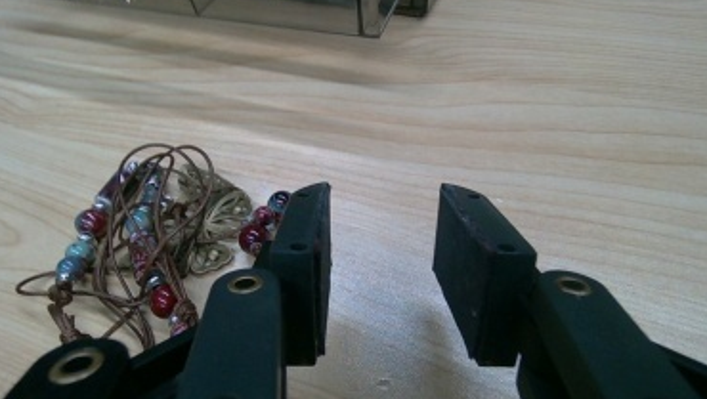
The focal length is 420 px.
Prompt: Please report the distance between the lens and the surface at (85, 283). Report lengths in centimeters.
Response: The surface at (85, 283) sits about 13.0 centimeters away.

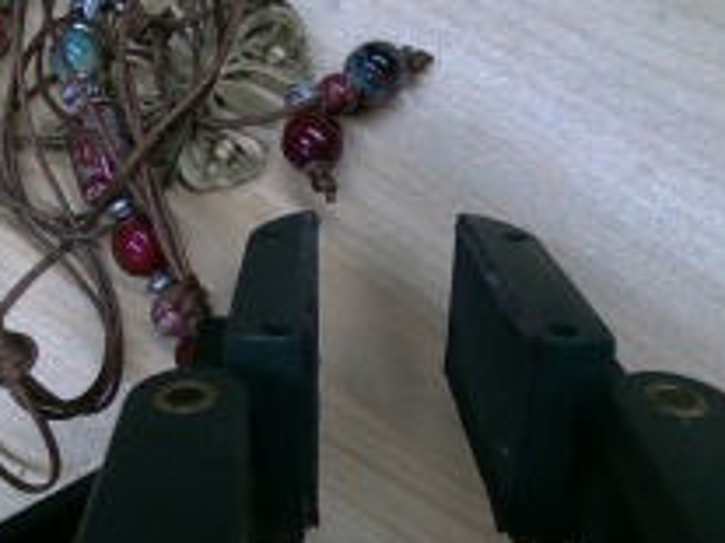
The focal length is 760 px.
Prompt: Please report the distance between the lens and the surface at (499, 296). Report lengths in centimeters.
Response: The surface at (499, 296) sits about 8.3 centimeters away.

